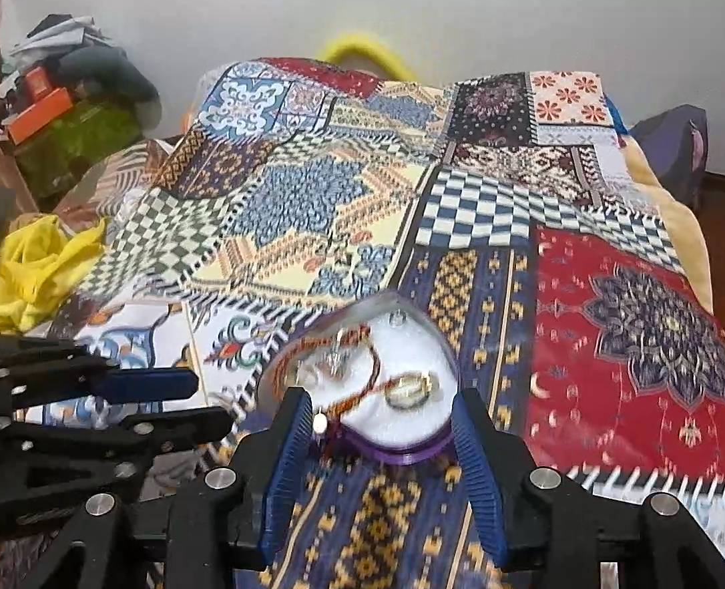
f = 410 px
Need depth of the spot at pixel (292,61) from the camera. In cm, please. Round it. 69 centimeters.
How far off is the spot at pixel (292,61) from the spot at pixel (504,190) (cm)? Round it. 56 centimeters.
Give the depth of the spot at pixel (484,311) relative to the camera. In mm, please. 237 millimeters.
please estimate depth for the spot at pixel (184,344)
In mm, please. 272 millimeters.
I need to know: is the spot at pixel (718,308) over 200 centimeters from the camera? No.
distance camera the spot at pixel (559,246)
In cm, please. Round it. 27 centimeters.
